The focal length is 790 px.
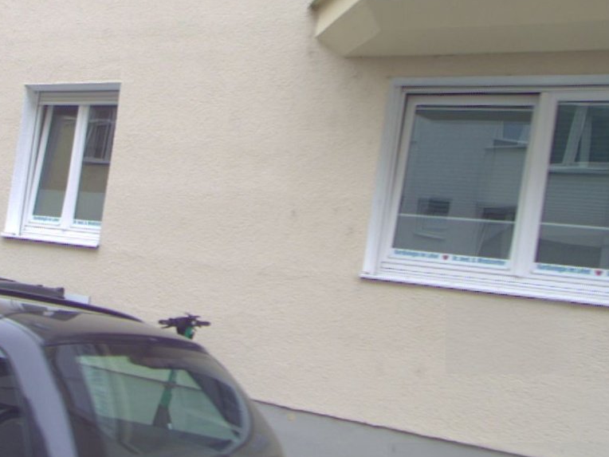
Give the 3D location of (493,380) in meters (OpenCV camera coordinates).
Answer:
(1.18, 0.94, 5.21)

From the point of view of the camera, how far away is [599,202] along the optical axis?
5361 millimetres

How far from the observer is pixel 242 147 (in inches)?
240

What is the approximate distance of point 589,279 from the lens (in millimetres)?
5285

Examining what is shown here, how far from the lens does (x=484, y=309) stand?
5.30 meters

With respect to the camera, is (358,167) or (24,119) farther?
(24,119)

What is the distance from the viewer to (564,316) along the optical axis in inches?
202

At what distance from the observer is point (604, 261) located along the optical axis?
528cm

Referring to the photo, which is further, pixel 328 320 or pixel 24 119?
pixel 24 119

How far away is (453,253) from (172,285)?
2.13m

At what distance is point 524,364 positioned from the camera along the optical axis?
5171 mm

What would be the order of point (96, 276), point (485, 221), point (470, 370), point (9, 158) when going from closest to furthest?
point (470, 370), point (485, 221), point (96, 276), point (9, 158)

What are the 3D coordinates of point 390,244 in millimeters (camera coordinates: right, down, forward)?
(594, 120, 5800)

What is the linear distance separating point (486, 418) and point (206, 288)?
7.30ft

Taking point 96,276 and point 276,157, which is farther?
point 96,276

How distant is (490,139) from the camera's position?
5.76 m

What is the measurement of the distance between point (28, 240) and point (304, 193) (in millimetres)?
2636

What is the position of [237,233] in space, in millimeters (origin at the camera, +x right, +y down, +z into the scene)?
(-520, 34, 6009)

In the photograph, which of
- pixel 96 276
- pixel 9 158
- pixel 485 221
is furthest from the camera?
pixel 9 158

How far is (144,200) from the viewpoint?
21.0 ft

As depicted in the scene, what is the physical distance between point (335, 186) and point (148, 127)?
173 centimetres

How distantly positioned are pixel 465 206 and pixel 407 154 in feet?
1.85

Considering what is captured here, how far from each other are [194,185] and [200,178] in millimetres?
72
